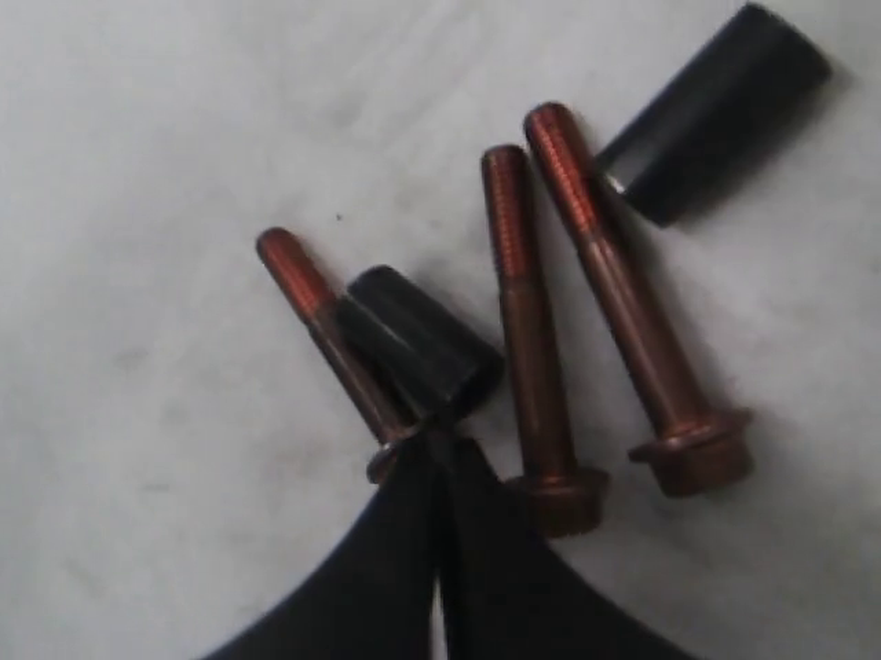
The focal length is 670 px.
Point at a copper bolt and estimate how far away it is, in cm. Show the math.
Pixel: (560, 494)
Opposite edges: (483, 184), (571, 533)
Size in the image = √((571 - 483)² + (533 - 184)²) = 360 px
Physical size ≈ 6.7 cm
Distance from the camera = focal length · physical size / size in the image = 670 · 6.7 / 360 = 12.5 cm
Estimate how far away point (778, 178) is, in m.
0.11
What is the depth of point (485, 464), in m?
0.10
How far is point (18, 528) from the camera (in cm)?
23.3
